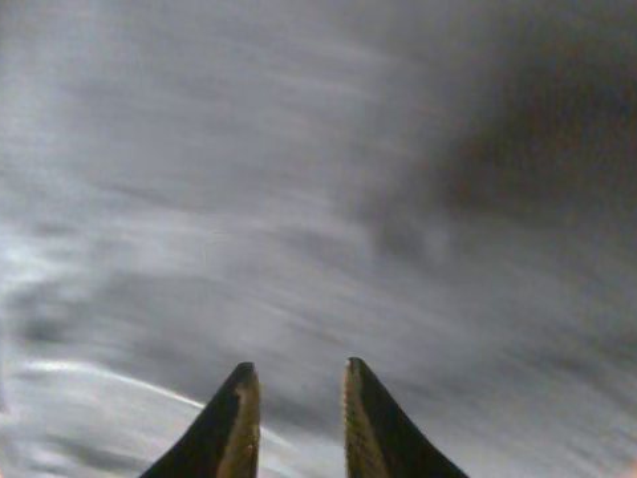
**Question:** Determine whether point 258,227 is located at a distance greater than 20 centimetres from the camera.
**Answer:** no

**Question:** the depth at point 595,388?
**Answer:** 14.2 centimetres

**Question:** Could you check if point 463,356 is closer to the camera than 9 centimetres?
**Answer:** no

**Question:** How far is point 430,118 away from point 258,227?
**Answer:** 6.8 centimetres

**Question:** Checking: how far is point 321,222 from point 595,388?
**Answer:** 10.3 centimetres

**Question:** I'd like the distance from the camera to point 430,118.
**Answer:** 13.1 centimetres

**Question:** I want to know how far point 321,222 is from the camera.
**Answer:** 14.8 centimetres

